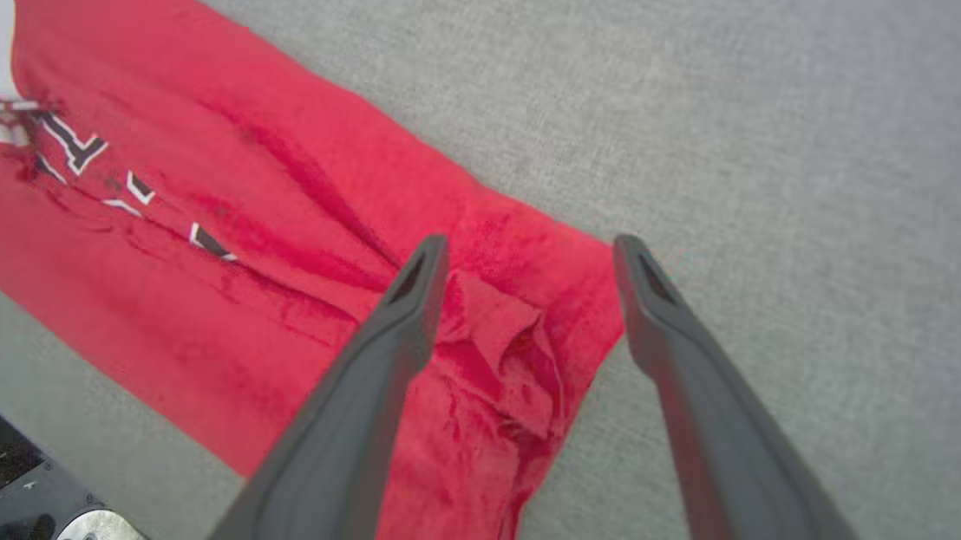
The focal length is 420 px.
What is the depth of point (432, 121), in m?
0.18
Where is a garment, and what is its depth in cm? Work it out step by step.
Location: (208, 200)
Edges: (142, 400), (330, 83)
Size in pixels = √((330 - 142)² + (400 - 83)²) = 369 px
Real size ≈ 15.4 cm
Depth = focal length · real size / size in pixels = 420 · 15.4 / 369 = 17.5 cm
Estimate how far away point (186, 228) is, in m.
0.18
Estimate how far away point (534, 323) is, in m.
0.15
